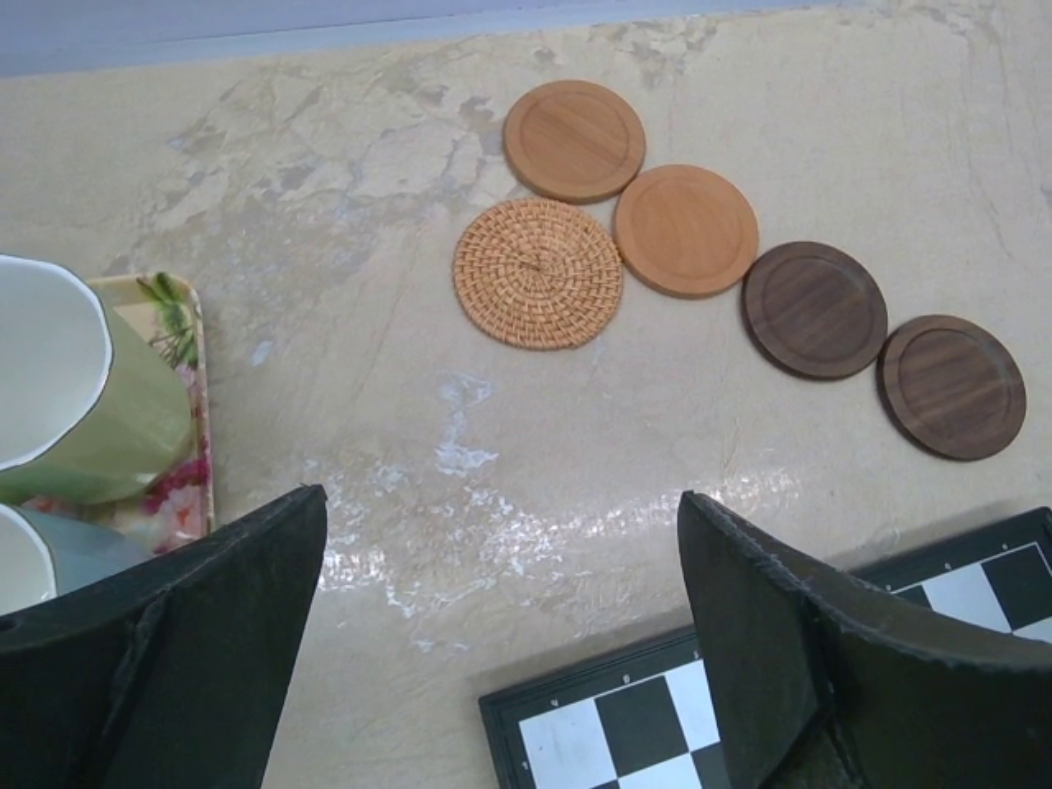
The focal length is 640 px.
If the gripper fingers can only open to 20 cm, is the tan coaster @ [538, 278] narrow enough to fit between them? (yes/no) yes
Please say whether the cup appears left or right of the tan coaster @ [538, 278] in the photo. left
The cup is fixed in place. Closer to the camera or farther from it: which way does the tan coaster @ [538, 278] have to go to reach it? closer
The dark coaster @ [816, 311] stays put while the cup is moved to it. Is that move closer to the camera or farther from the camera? farther
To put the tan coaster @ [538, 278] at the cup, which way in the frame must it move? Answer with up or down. down
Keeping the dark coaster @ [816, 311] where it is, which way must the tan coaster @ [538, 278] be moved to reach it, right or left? right
